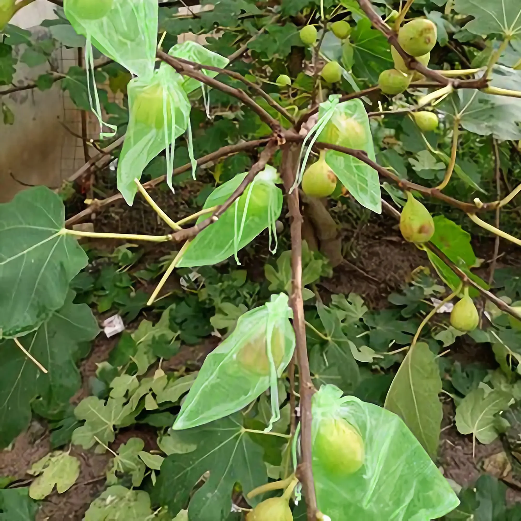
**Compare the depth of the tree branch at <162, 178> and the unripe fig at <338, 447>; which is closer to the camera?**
The unripe fig

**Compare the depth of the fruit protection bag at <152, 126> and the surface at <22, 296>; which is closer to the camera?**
The fruit protection bag at <152, 126>

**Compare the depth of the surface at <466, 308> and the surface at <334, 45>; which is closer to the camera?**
The surface at <466, 308>

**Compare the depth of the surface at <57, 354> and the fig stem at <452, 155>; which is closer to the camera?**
The fig stem at <452, 155>

